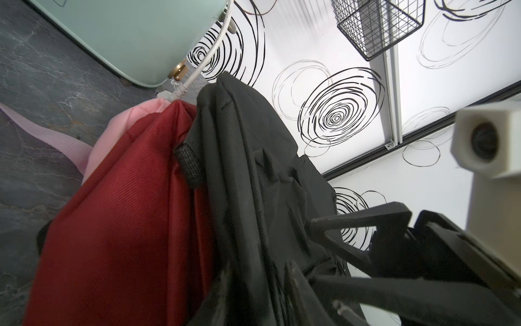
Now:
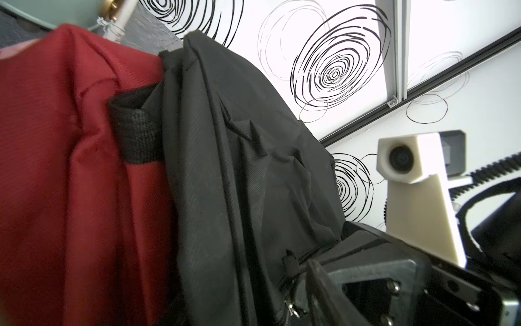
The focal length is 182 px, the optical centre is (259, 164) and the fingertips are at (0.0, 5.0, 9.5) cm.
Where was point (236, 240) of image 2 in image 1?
[264, 243]
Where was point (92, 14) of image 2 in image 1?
[165, 75]
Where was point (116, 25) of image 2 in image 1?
[183, 85]
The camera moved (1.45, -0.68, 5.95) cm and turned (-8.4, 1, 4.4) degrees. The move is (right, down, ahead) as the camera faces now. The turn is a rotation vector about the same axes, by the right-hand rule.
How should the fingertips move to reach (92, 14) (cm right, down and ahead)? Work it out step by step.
Same point in image 1: (165, 75)
Lens distortion: small
Without the rotation = (165, 75) rotated by (8.4, -1, -4.4) degrees = (144, 47)
Disparity in x = 144 − 92 = 52 px
Pixels from centre = 144 − 259 = -115 px
Depth = (focal length × move right − pixels from centre × move ahead) / disparity = (182 × 1.45 − (-115) × 5.95) / 52 = (263.9 − (-684.25)) / 52 = 948.15 / 52 = 18.2 cm
Right of the camera ≈ -16.7 cm
Down from the camera ≈ -14.1 cm
Offset = (right, down, depth) − fingertips = (-16.7, -14.1, 18.2) − (0.0, 5.0, 9.5) = (-16.7, -19.1, 8.7) cm
Between the fingers? no
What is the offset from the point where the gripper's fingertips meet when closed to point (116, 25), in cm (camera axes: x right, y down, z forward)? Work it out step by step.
Same point in image 1: (183, 85)
Lens distortion: small
Without the rotation = (183, 85) rotated by (8.4, -1, -4.4) degrees = (166, 57)
Disparity in x = 166 − 116 = 50 px
Pixels from centre = 166 − 259 = -93 px
Depth = (focal length × move right − pixels from centre × move ahead) / disparity = (182 × 1.45 − (-93) × 5.95) / 50 = (263.9 − (-553.35)) / 50 = 817.25 / 50 = 16.3 cm
Right of the camera ≈ -12.8 cm
Down from the camera ≈ -11.7 cm
Offset = (right, down, depth) − fingertips = (-12.8, -11.7, 16.3) − (0.0, 5.0, 9.5) = (-12.8, -16.7, 6.8) cm
Between the fingers? no
